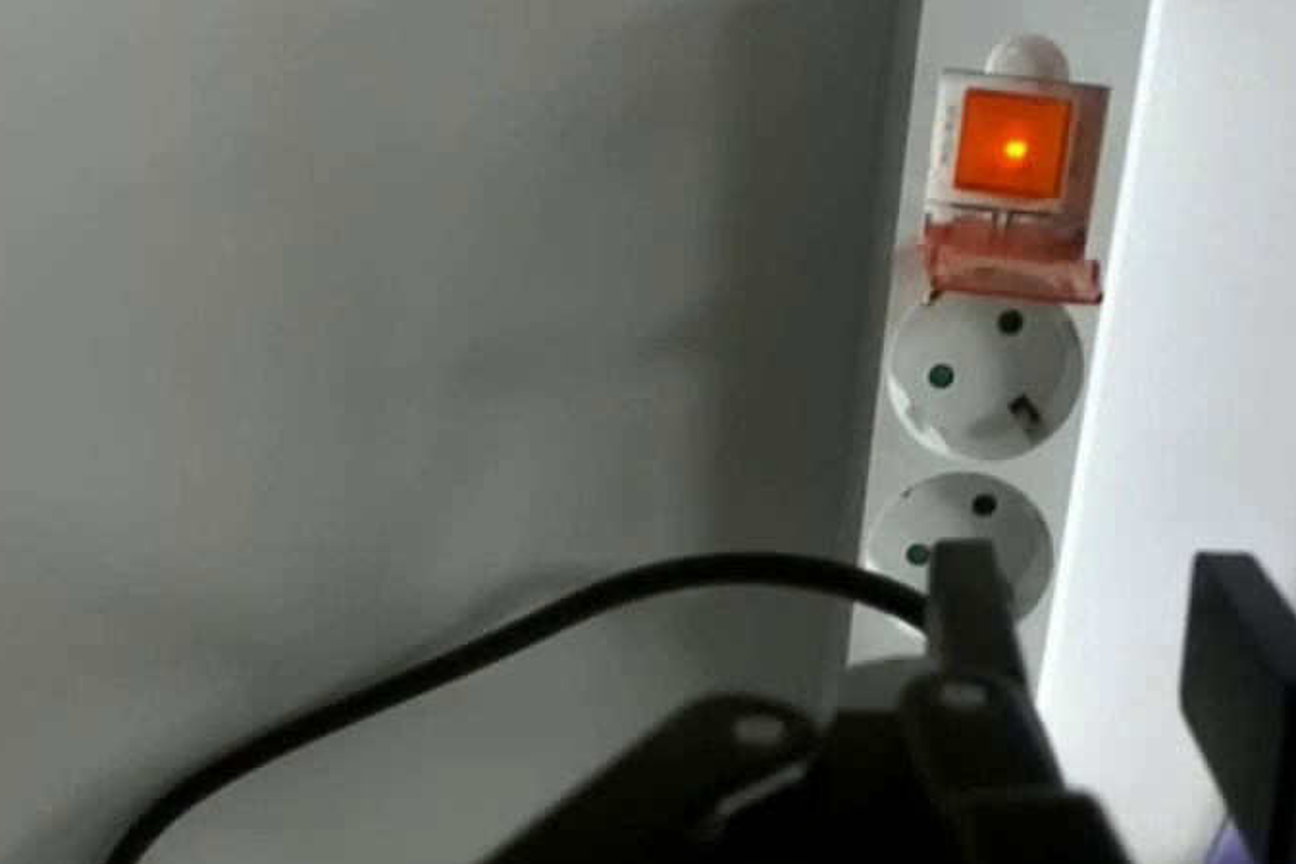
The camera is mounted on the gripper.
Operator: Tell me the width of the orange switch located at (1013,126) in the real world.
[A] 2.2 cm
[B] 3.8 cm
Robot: A
